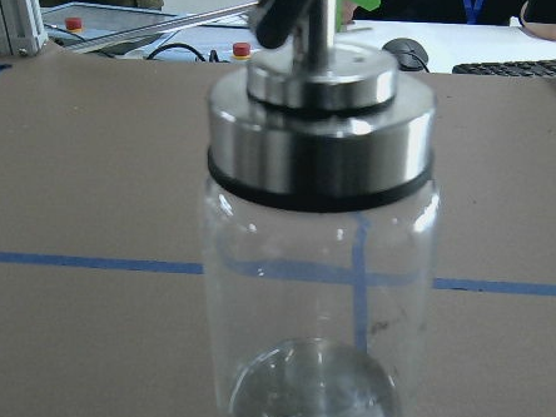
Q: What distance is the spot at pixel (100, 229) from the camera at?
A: 38.5 centimetres
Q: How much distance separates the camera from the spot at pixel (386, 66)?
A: 12.2 centimetres
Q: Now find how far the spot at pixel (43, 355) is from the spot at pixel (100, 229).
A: 11.5 centimetres
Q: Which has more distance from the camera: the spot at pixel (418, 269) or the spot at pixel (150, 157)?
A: The spot at pixel (150, 157)
